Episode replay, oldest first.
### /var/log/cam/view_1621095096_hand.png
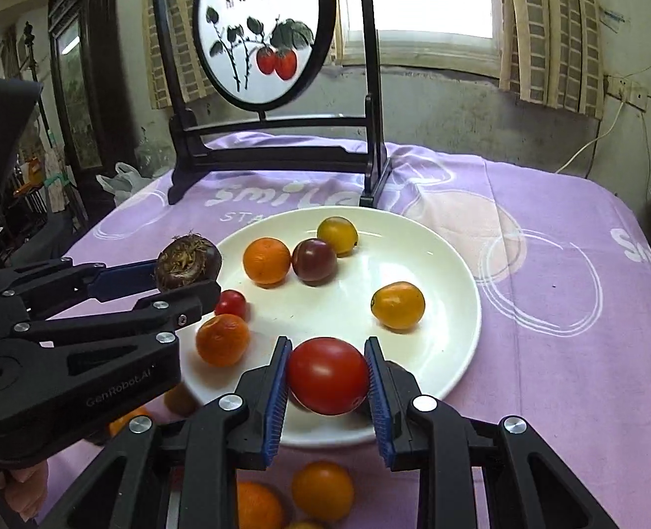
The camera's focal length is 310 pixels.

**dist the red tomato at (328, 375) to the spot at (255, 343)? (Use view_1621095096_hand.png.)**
about 155 millimeters

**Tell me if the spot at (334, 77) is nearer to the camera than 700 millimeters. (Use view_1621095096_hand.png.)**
no

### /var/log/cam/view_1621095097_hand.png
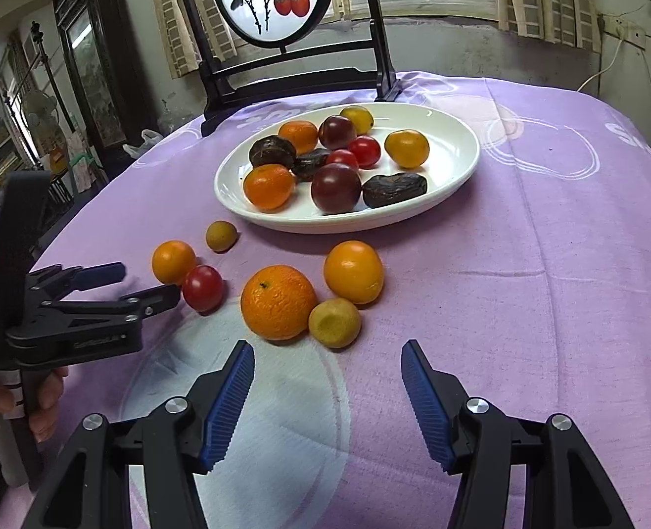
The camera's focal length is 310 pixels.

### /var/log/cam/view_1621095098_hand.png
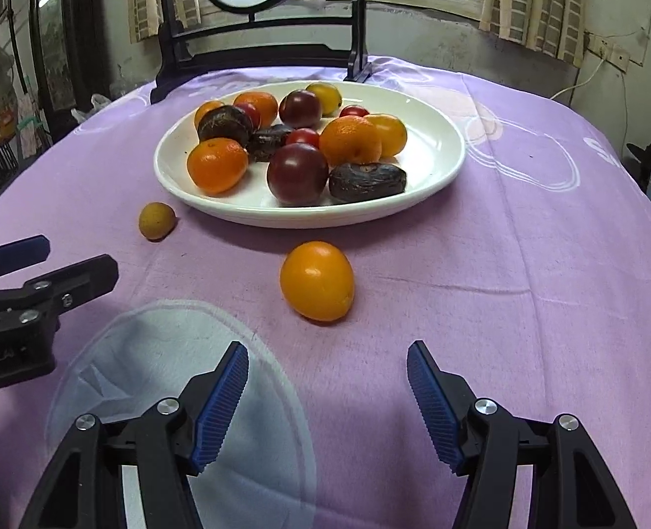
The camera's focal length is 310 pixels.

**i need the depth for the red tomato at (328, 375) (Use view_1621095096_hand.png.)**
about 98 millimeters

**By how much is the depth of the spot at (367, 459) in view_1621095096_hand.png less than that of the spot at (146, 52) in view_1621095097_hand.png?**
935 millimeters

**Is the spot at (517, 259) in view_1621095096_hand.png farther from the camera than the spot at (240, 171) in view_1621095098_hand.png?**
yes

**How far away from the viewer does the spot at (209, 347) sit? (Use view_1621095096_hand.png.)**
about 202 millimeters

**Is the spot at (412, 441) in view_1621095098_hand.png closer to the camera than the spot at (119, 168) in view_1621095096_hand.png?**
yes

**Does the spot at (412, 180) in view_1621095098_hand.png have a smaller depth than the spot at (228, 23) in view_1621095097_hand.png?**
yes

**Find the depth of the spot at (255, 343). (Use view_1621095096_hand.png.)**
about 240 millimeters

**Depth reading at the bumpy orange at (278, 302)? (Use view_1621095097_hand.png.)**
about 159 millimeters

